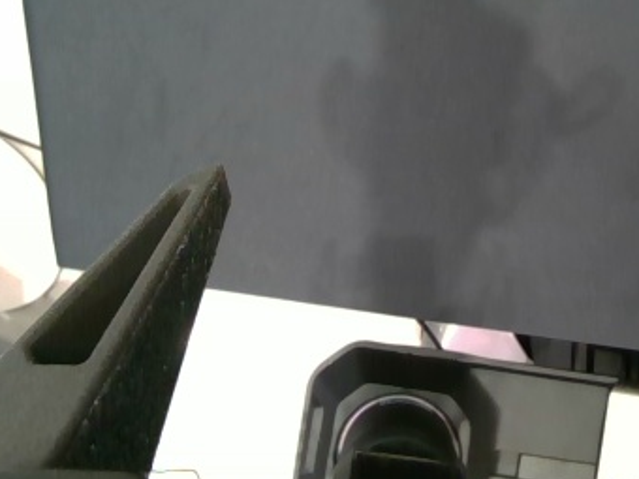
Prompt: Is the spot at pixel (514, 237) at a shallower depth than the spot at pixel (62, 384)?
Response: No

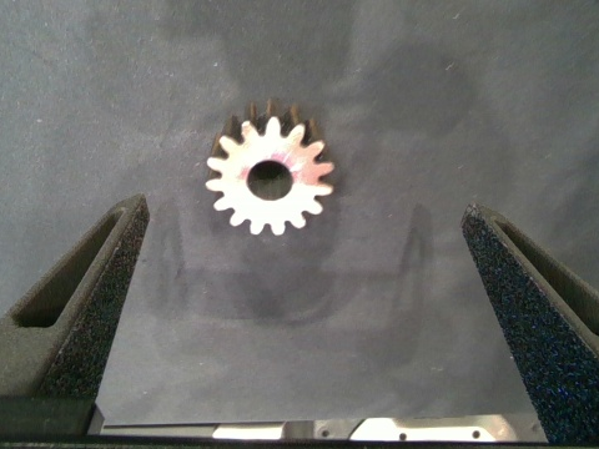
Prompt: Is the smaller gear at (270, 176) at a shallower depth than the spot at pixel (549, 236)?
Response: Yes

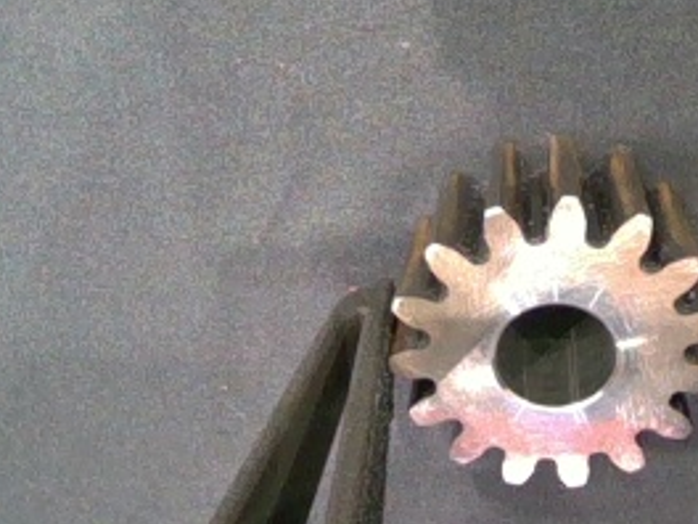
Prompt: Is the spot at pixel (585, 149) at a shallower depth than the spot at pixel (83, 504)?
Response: Yes

